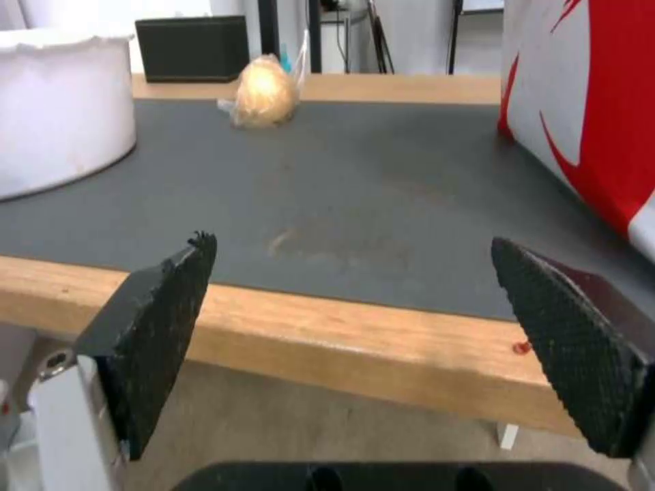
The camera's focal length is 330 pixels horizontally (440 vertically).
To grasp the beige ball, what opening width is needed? 7.8 cm.
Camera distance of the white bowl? 29.0 cm.
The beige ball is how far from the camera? 42.5 cm.
